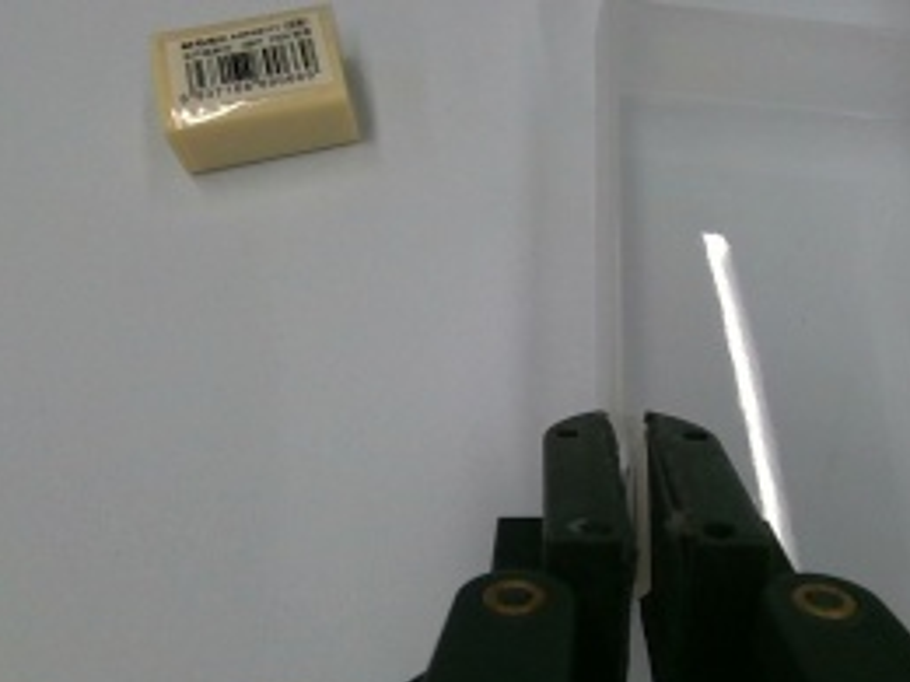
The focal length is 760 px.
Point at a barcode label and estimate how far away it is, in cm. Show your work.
Location: (257, 61)
Endpoints: (174, 81), (323, 44)
Size in the image = sqrt((323 - 174)^2 + (81 - 44)^2) = 154 px
Actual size: about 2.7 cm
Distance from the camera = focal length * actual size / size in the image = 760 * 2.7 / 154 = 13.3 cm
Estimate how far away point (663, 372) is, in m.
0.13
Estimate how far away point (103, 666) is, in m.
0.11
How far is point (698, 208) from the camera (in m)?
0.14
